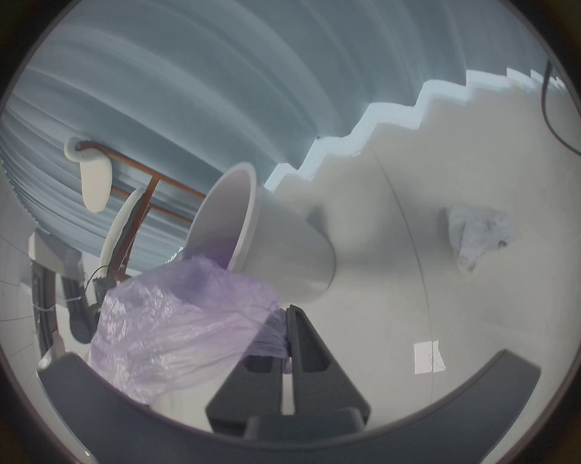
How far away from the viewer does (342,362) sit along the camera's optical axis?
22.0 centimetres

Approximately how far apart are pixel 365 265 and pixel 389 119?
398 mm

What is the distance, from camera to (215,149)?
44.4 centimetres

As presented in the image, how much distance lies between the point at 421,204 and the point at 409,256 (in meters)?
0.098

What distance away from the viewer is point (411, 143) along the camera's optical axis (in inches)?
10.72

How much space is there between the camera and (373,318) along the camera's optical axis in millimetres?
223

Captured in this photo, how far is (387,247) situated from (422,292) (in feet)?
0.324

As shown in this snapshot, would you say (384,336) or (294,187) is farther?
(294,187)

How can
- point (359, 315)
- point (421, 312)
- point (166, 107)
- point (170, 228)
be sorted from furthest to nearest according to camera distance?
point (170, 228) → point (166, 107) → point (359, 315) → point (421, 312)

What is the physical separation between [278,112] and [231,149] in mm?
206

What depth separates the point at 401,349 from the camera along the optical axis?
17.3 cm

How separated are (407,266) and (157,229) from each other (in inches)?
46.64

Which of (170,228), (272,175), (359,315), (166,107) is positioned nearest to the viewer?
(359,315)

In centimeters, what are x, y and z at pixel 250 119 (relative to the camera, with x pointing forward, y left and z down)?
(33.0, 9.8, -27.9)

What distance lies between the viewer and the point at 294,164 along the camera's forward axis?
0.459 meters

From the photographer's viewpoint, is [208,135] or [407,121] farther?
[208,135]

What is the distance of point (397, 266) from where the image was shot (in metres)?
0.231

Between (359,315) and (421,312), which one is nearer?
(421,312)

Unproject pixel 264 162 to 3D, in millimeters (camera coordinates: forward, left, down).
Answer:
(552, 93, -260)

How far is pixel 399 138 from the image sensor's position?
0.295m

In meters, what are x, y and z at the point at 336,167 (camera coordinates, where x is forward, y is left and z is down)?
(0.403, -0.129, -0.176)

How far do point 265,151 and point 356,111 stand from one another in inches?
12.98

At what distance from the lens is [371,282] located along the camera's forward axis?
25.2 cm
